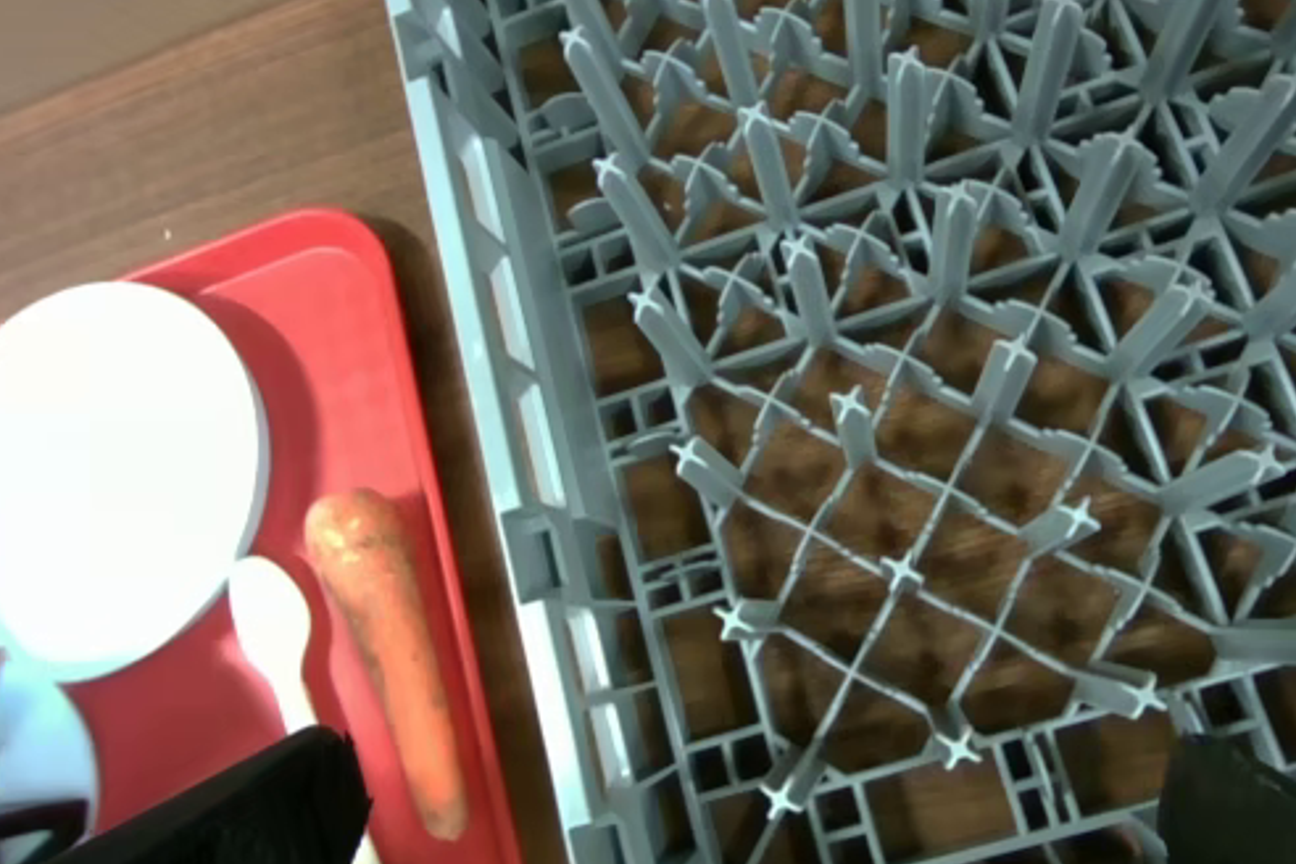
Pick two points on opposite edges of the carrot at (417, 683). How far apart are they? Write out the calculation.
Real size ≈ 13.0 cm
Endpoints: (337, 497), (465, 795)
Apparent size = sqrt((465 - 337)^2 + (795 - 497)^2) = 324 px
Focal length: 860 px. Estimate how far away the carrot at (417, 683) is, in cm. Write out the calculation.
Distance = focal length * real size / apparent size = 860 * 13.0 / 324 = 34.5 cm
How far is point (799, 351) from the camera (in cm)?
35.1
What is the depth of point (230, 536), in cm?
38.0
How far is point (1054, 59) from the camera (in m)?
0.294
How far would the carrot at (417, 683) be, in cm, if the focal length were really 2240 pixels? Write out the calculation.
Distance = focal length * real size / apparent size = 2240 * 13.0 / 324 = 89.9 cm
